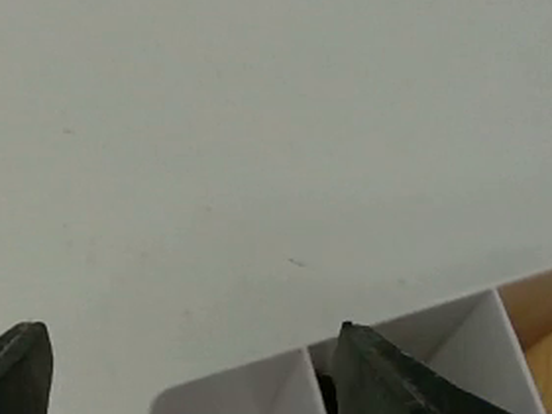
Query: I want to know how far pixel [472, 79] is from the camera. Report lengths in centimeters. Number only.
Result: 39.9
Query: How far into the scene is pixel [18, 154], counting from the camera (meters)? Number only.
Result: 0.340
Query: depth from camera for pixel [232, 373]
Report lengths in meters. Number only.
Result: 0.230
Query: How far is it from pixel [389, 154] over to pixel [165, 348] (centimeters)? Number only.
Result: 14.1
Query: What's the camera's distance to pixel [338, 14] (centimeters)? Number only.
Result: 40.8
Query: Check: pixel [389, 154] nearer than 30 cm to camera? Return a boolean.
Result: false
